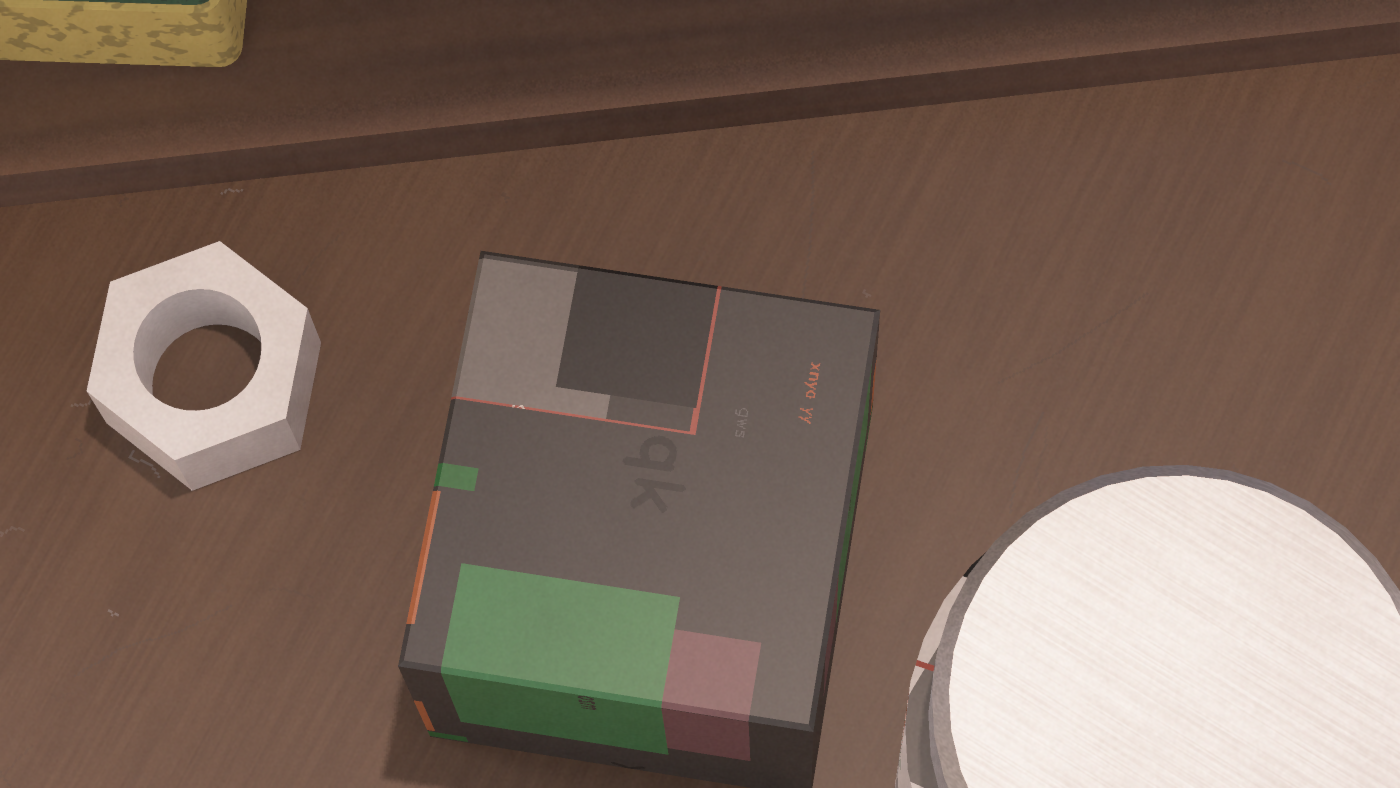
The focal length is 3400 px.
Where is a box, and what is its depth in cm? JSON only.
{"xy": [642, 522], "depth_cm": 49.4}
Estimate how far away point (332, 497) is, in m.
0.547
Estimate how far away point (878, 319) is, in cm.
50.4
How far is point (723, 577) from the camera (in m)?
0.491
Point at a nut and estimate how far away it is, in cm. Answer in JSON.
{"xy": [178, 310], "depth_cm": 54.7}
